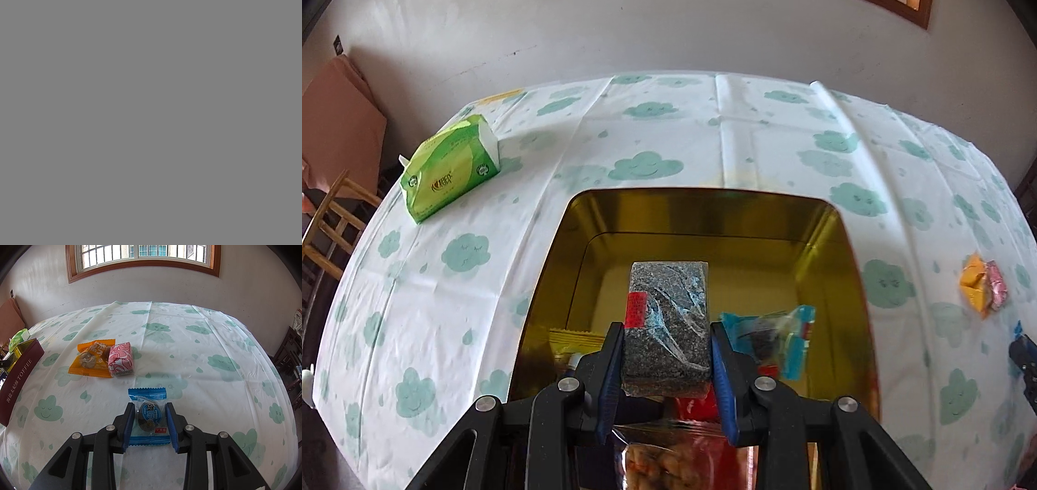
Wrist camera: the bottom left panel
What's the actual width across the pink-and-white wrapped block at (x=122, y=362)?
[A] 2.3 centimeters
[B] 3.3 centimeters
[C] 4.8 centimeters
[B] 3.3 centimeters
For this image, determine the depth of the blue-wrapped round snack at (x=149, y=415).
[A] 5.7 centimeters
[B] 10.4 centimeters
[B] 10.4 centimeters
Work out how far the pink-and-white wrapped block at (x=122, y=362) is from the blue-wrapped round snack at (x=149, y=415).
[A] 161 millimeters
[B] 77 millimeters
[B] 77 millimeters
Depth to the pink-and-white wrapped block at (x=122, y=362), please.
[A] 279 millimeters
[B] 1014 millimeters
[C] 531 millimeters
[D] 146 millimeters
[D] 146 millimeters
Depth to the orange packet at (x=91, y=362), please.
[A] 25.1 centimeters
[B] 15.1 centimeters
[B] 15.1 centimeters
